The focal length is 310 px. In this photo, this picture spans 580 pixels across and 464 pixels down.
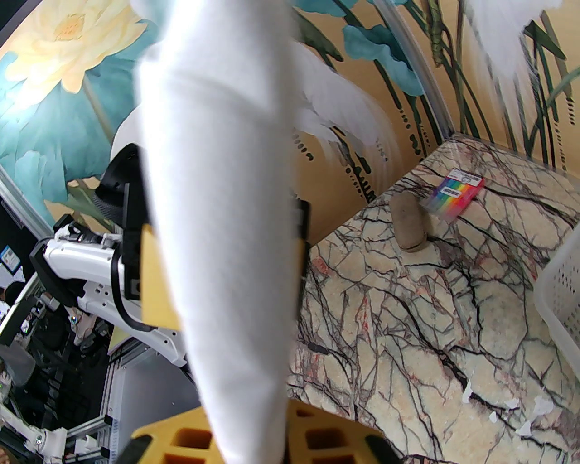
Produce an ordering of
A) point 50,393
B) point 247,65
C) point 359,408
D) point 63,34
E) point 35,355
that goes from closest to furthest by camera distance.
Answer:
point 247,65 → point 359,408 → point 63,34 → point 50,393 → point 35,355

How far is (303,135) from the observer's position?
66.0cm

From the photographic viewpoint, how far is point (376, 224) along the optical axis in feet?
2.034

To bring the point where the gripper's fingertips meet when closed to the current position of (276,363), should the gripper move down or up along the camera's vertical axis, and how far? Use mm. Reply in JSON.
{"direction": "up", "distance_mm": 28}

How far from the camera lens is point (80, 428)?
64.0cm

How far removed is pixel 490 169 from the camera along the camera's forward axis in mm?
488

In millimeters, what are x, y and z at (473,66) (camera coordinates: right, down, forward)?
(459, -364, 444)

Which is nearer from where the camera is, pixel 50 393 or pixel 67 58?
pixel 67 58

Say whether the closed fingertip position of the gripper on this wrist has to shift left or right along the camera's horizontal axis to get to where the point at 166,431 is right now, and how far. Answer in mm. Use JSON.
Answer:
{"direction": "left", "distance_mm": 26}

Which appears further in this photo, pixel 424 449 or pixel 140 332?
pixel 140 332

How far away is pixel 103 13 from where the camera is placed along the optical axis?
44.7 centimetres

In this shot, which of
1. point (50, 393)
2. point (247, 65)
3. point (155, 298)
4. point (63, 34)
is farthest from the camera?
point (50, 393)

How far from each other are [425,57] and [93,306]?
0.880 m

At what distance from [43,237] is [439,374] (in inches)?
33.45

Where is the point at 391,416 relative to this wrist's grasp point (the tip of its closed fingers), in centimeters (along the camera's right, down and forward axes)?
(17.0, 19.2, 22.8)

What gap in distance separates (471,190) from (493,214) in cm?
7.5

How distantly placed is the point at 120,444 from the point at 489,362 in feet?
2.586

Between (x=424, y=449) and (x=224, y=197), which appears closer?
(x=224, y=197)

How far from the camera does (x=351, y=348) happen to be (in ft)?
1.463

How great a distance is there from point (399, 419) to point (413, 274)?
9.86 inches

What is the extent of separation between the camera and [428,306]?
0.407 metres

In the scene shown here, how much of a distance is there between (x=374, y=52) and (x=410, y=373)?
2.241ft

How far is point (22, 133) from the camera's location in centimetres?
51.1

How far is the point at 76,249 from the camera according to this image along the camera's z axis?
30.2 cm

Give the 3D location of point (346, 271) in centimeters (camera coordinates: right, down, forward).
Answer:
(16.6, 7.2, 57.9)

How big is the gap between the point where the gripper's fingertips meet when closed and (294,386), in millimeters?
420

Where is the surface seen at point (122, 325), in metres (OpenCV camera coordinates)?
(-0.205, 0.134, 0.400)
